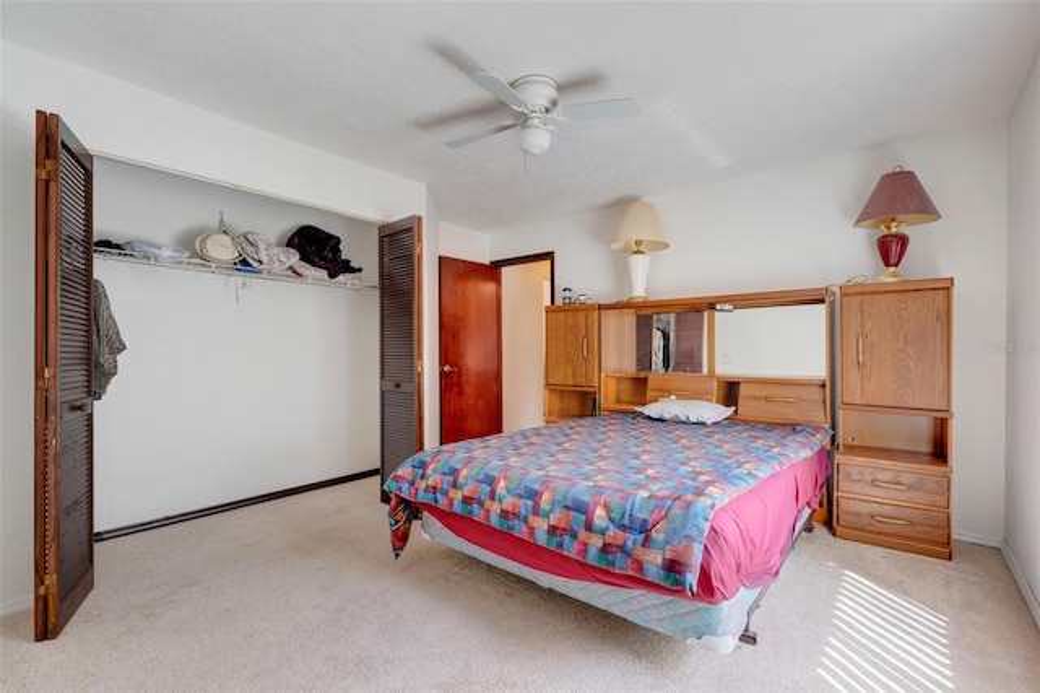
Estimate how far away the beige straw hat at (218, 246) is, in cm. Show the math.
Edge pixels: (194, 247), (238, 247)
True size: about 30.2 cm
Apparent size = 238 - 194 = 44 px
Focal length: about 490 px
Depth = focal length * true size / apparent size = 490 * 30.2 / 44 = 336.3 cm
